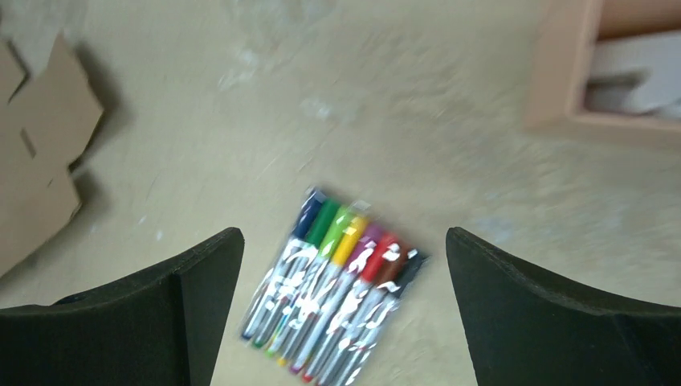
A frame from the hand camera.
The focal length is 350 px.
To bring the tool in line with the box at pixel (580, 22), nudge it right.
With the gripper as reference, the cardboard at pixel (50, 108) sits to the left.
